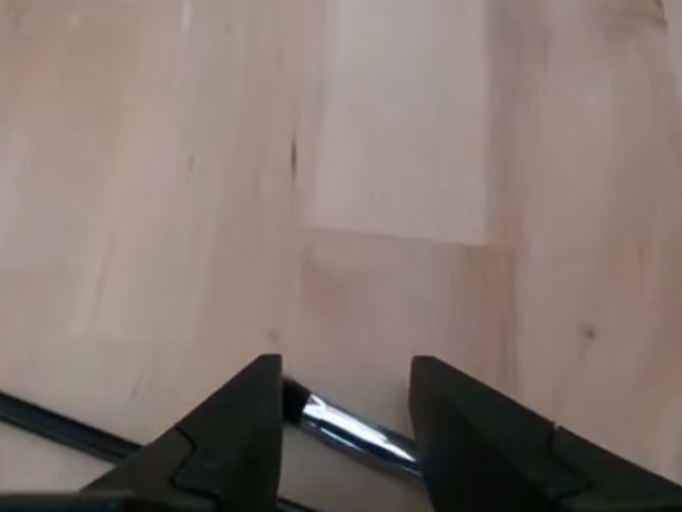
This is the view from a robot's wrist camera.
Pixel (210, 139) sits 13.5 centimeters from the camera.
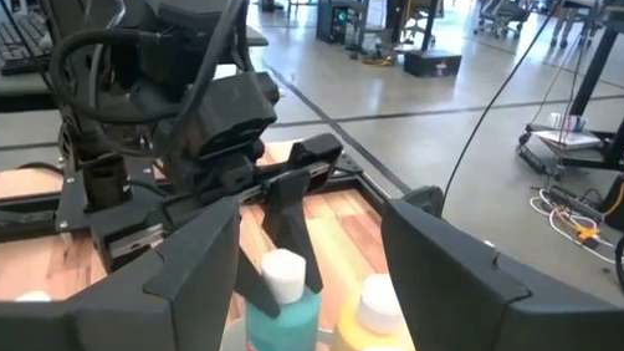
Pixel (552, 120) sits 301.4 centimeters from the camera.
